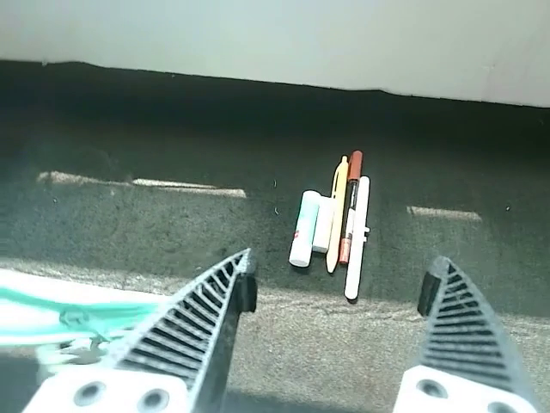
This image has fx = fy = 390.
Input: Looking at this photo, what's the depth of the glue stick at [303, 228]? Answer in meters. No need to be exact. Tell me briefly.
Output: Looks like 0.42 m.
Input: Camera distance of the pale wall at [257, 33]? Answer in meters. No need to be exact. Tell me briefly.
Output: Close to 0.46 m.
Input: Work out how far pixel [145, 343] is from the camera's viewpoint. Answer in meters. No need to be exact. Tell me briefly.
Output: Maybe 0.10 m.
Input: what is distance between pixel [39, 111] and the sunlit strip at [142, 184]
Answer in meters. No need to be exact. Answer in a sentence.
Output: I'd say 0.19 m.
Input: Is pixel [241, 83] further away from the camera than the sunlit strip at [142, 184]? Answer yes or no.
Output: Yes
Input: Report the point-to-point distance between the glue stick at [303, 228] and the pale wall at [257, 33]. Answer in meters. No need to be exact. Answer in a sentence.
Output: It comes to 0.24 m.
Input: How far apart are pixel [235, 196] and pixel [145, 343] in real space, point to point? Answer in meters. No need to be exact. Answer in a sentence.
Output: The distance is about 0.36 m.
